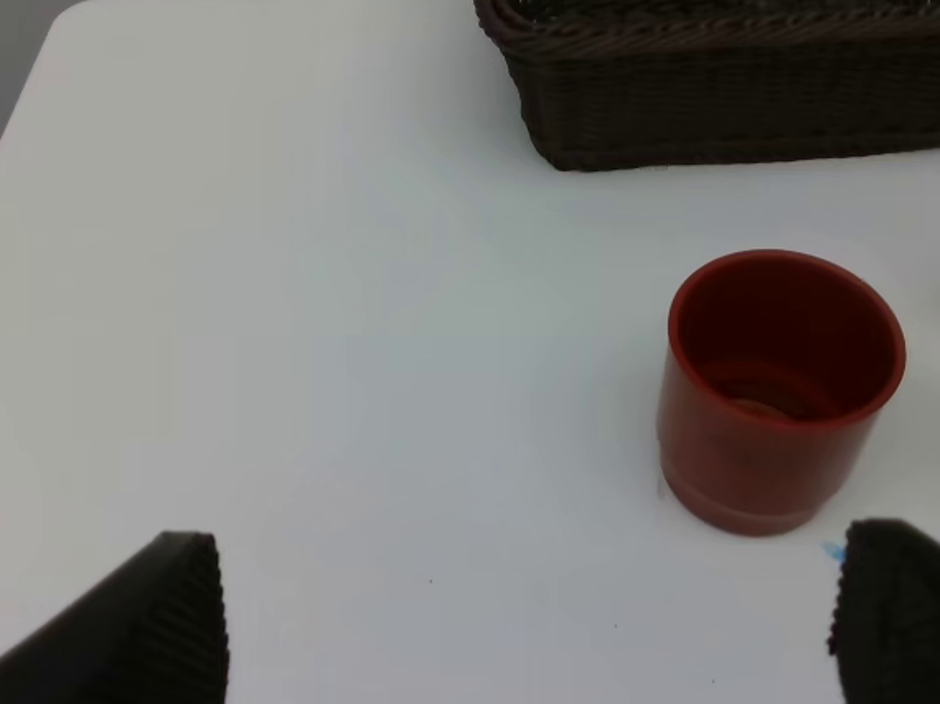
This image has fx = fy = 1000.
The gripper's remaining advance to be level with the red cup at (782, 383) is 29.2 centimetres.
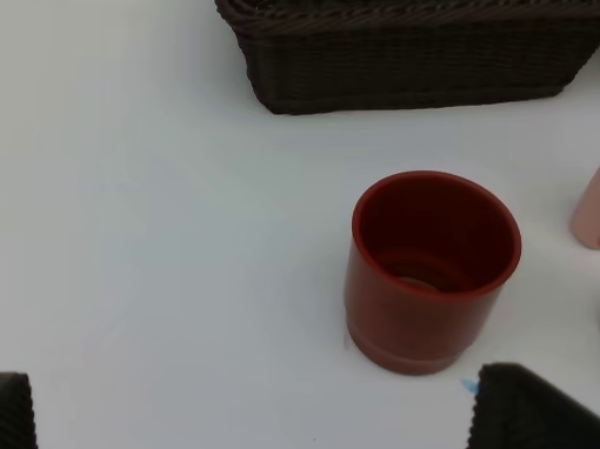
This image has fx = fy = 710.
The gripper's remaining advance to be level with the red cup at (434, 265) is 29.0 centimetres.
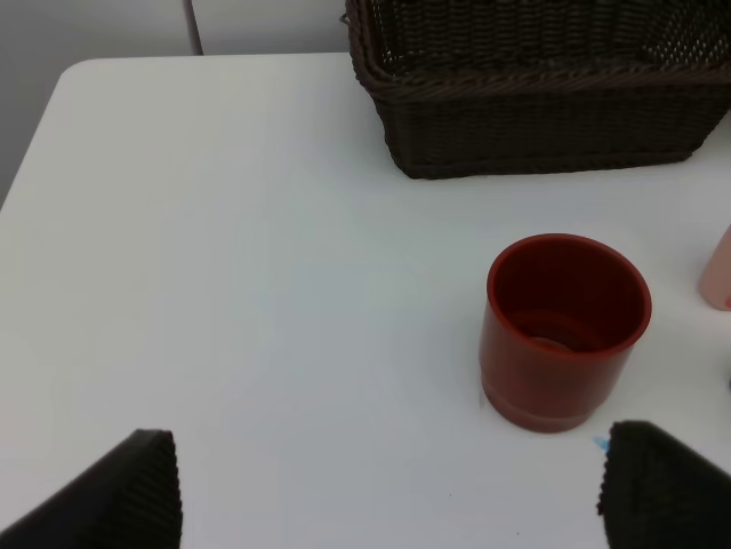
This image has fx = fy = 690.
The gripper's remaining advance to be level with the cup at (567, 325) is 29.0 centimetres.
